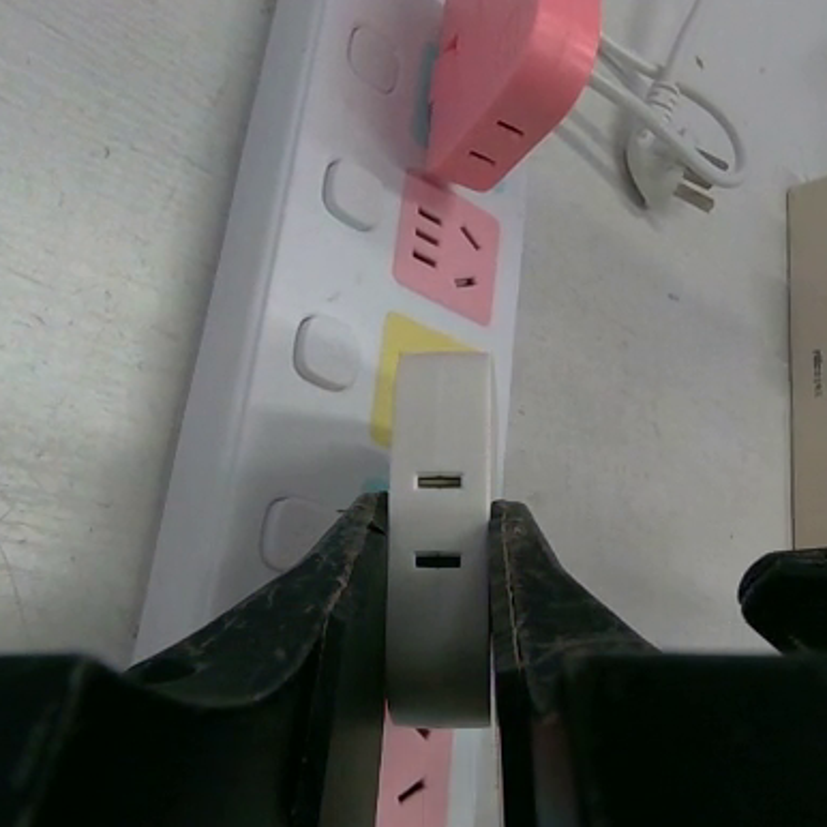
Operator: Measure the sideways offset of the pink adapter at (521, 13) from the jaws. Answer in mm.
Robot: right: 15
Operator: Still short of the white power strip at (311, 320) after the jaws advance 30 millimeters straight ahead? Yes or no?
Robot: Yes
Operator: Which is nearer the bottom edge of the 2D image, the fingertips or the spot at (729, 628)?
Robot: The spot at (729, 628)
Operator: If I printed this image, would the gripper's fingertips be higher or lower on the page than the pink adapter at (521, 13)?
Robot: Lower
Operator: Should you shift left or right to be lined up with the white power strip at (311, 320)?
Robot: left
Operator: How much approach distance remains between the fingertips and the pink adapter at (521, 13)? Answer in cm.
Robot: 10.2
